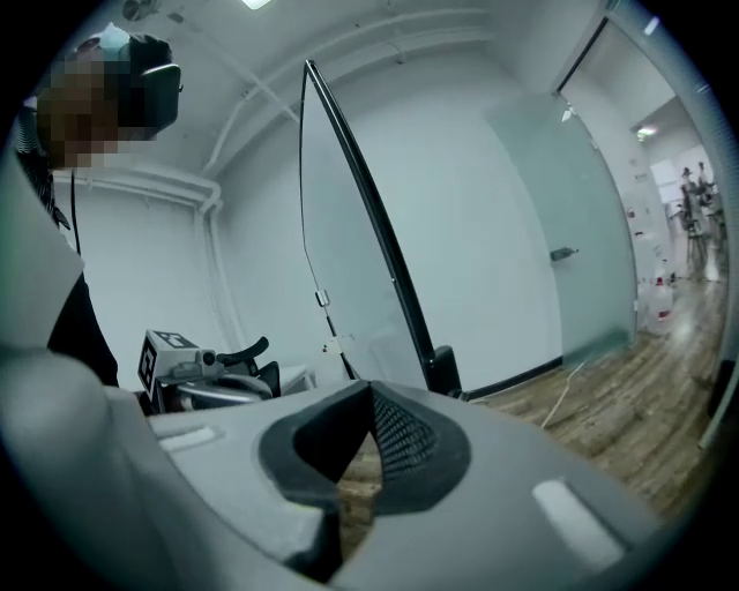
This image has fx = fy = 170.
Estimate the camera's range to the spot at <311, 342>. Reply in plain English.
The depth of the spot at <311, 342> is 154 cm.

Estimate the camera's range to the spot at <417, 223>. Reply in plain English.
The depth of the spot at <417, 223> is 124 cm.

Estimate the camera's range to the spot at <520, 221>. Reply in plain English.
The depth of the spot at <520, 221> is 103 cm.

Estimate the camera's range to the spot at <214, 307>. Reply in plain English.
The depth of the spot at <214, 307> is 137 cm.

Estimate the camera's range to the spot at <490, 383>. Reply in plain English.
The depth of the spot at <490, 383> is 123 cm.

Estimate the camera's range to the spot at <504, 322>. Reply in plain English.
The depth of the spot at <504, 322> is 116 cm.

